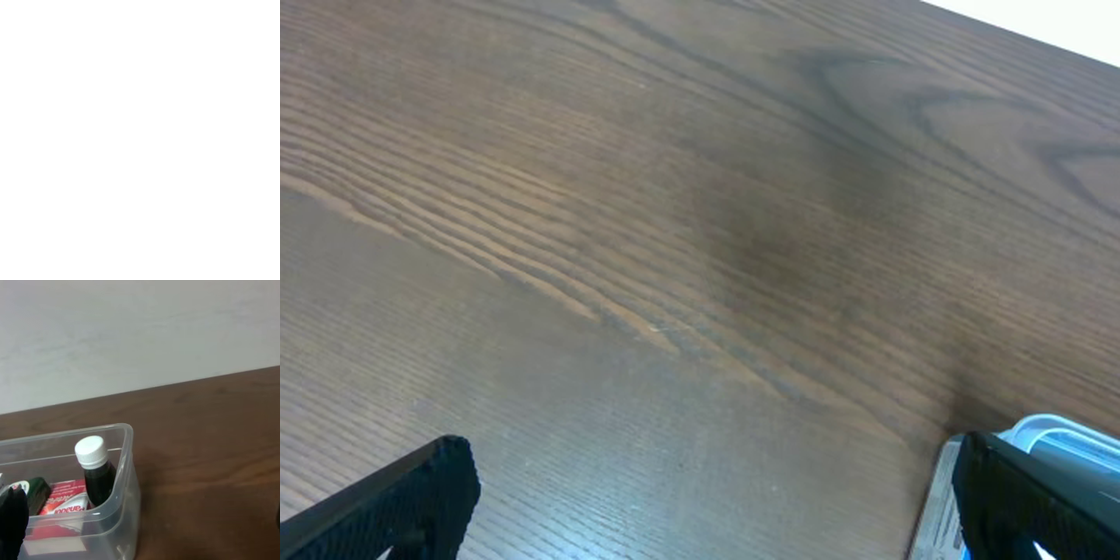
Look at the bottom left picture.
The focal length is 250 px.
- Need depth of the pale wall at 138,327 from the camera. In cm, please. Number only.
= 53.9
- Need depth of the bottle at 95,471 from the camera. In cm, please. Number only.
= 24.5
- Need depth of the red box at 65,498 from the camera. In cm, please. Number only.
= 30.0
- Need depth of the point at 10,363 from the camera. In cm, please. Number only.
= 60.3
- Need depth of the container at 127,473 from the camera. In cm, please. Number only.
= 23.4
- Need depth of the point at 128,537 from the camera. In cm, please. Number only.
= 24.2
